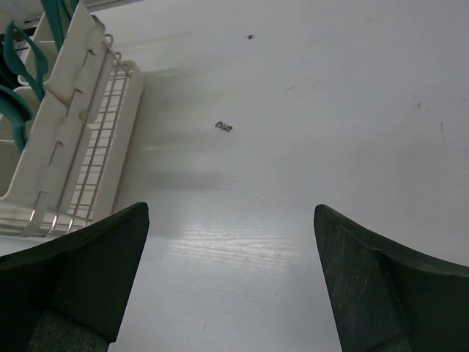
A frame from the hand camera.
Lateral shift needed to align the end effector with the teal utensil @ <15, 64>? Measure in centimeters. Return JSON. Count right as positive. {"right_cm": -21.0}
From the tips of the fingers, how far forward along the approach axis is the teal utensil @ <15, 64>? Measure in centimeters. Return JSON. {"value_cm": 17.2}
